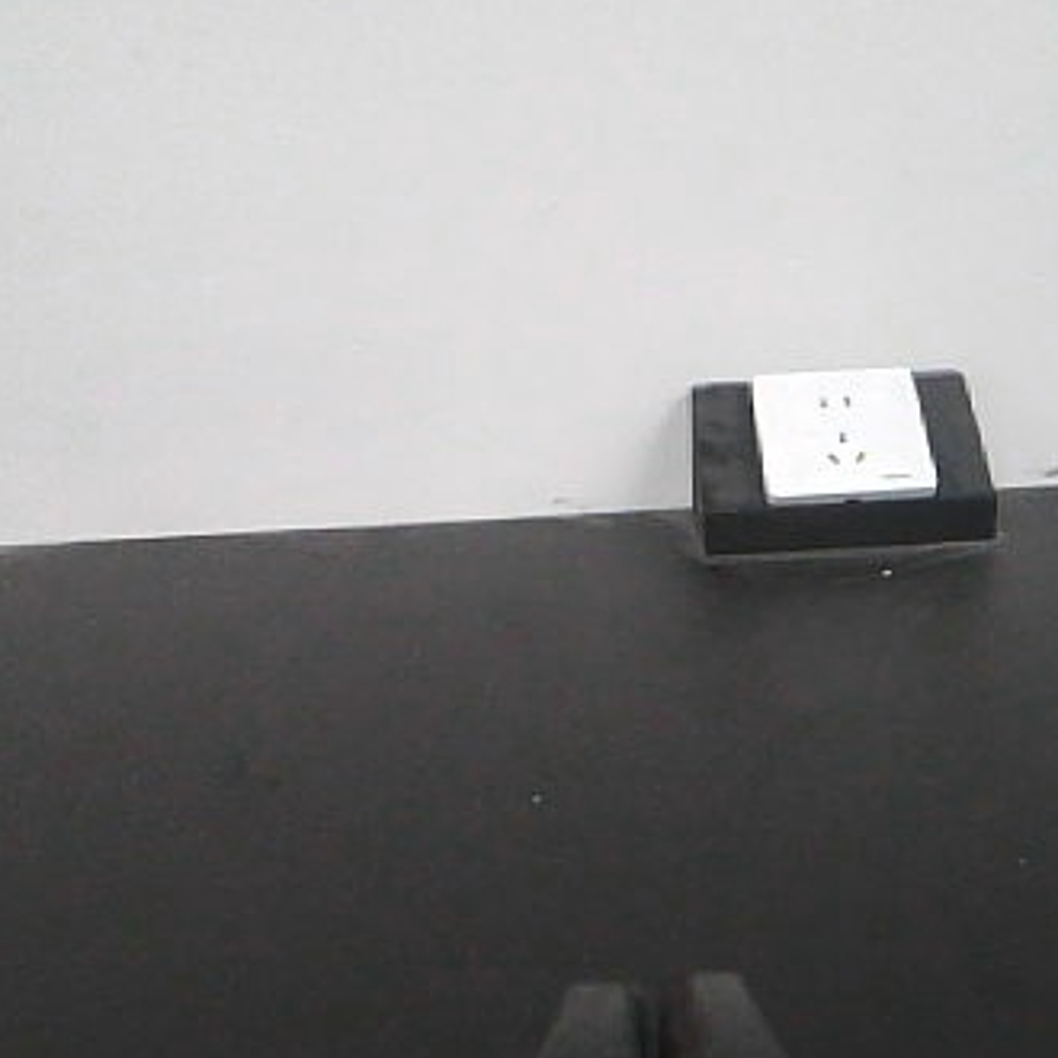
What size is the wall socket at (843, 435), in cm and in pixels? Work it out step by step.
True size ≈ 8.5 cm
Edge pixels: (756, 440), (923, 432)
Size in pixels = sqrt((923 - 756)^2 + (440 - 432)^2) = 167 px
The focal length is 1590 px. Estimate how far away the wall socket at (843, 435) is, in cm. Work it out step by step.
Depth = focal length * true size / size in pixels = 1590 * 8.5 / 167 = 80.9 cm
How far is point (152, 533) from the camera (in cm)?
85.0
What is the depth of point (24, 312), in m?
0.80
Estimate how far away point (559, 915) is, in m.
0.47
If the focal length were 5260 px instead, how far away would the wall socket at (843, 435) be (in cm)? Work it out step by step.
Depth = focal length * true size / size in pixels = 5260 * 8.5 / 167 = 267.7 cm
